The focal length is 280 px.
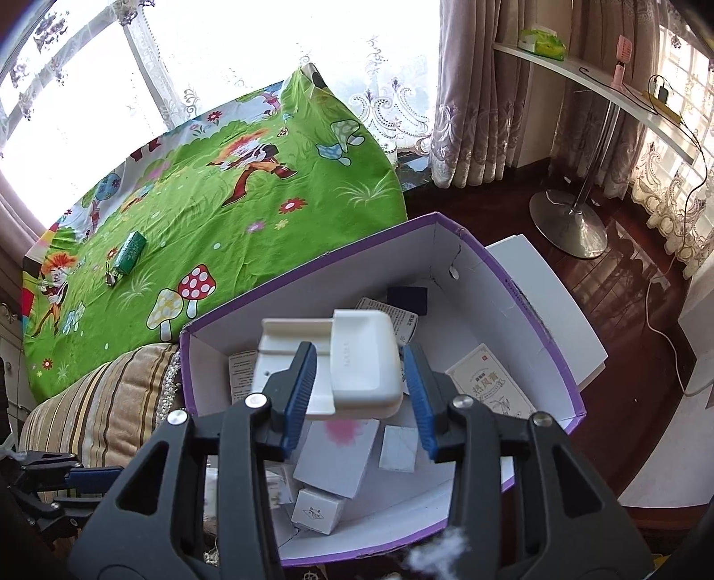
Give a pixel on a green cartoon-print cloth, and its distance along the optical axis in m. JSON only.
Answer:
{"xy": [214, 210], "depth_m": 0.349}

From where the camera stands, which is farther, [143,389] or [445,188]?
[445,188]

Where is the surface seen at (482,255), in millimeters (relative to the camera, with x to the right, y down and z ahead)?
(113, -20, 239)

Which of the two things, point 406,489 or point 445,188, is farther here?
point 445,188

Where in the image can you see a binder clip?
(110,277)

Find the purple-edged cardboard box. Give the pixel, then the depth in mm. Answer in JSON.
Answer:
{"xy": [500, 301], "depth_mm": 235}

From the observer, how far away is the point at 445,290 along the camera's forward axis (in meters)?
0.336

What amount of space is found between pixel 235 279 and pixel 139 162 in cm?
63.5

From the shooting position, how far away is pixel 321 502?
0.192 metres

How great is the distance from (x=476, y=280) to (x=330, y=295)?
0.513ft

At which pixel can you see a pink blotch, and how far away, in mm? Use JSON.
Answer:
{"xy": [343, 429], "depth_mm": 238}

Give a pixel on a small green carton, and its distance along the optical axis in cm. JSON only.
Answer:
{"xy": [128, 251], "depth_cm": 31.2}

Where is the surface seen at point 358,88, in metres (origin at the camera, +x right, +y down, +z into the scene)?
(-0.010, -0.624, 0.756)

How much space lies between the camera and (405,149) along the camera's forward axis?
42.09 inches

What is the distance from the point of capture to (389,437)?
0.739 feet

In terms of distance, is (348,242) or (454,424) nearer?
(454,424)

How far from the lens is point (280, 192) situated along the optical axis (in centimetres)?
34.7

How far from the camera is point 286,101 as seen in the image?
47.7 centimetres

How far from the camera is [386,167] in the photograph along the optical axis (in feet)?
1.048

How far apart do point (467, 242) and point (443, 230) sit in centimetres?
3.2

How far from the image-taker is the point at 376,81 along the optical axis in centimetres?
75.3

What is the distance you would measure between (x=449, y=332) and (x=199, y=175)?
0.512 m
